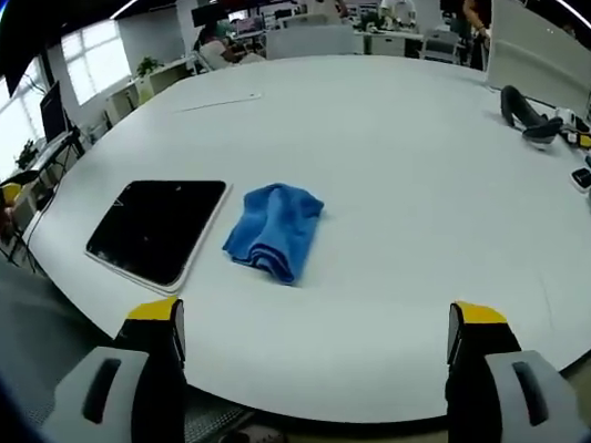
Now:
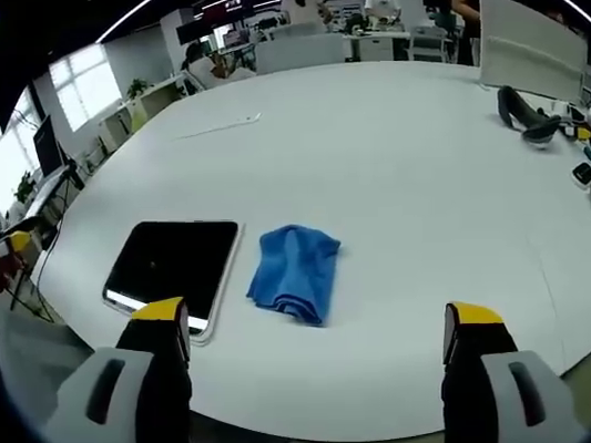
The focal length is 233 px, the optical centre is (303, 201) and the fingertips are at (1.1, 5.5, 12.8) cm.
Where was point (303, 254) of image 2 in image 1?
[284, 210]
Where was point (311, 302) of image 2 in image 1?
[284, 255]
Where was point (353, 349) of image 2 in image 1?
[325, 313]
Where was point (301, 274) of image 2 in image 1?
[279, 229]
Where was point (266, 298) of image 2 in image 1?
[242, 251]
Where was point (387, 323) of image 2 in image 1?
[365, 291]
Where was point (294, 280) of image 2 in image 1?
[271, 234]
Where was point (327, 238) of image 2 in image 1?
[310, 197]
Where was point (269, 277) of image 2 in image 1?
[248, 231]
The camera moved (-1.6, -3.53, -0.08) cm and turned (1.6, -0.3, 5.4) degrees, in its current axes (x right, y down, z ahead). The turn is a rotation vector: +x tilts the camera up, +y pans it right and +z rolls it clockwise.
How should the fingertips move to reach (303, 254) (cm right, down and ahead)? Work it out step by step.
In image 1: (284, 210)
Lens distortion: small
Without the rotation = (284, 210) rotated by (-1.6, 0.3, -5.4) degrees = (286, 218)
Disparity in y = 218 - 254 = -36 px
Pixels from centre = 218 - 201 = 17 px
Depth = (focal length × move down - pixels from centre × move ahead) / disparity = (233 × (-3.53) - 17 × (-0.08)) / (-36) = (-822.49 - (-1.36)) / (-36) = -821.13 / (-36) = 22.8 cm
Right of the camera = (x - centre x) × depth / focal length = (303 - 303) × 22.8 / 233 = 0.0 cm
Down from the camera = (y - centre y) × depth / focal length = (254 - 201) × 22.8 / 233 = 5.2 cm
From the fingertips = (right, down, depth) - fingertips = (0.0, 5.2, 22.8) - (1.1, 5.5, 12.8) = (-1.1, -0.3, 10.0) cm
Between the fingers? no
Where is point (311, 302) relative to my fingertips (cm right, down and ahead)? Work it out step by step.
In image 1: (284, 255)
Lens distortion: too large to triangulate
Depth by eye ≈ 18.1 cm
Right of the camera ≈ 0.6 cm
Down from the camera ≈ 8.5 cm
From the fingertips = (right, down, depth) - fingertips = (0.6, 8.5, 18.1) - (1.1, 5.5, 12.8) = (-0.5, 3.0, 5.3) cm
Between the fingers? no
